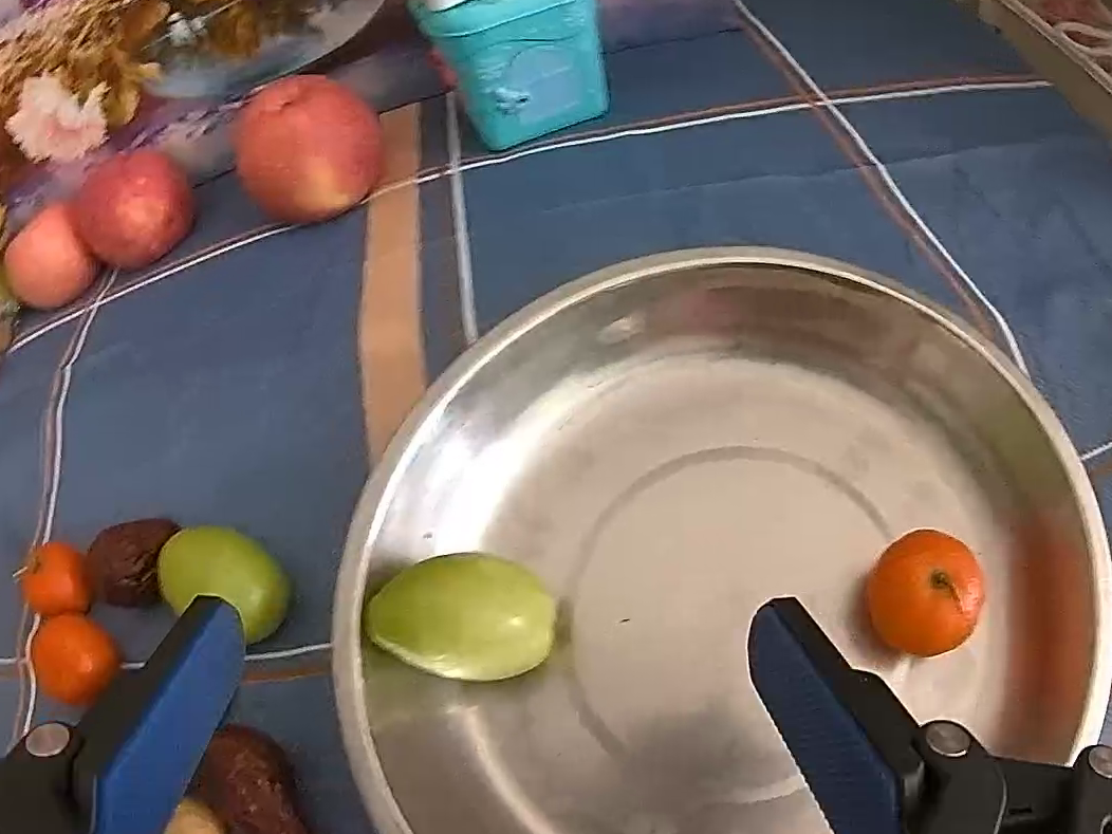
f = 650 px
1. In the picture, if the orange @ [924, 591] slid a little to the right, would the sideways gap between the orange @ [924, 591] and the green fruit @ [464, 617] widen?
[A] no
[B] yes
B
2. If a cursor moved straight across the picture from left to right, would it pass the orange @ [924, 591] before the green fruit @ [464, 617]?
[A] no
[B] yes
A
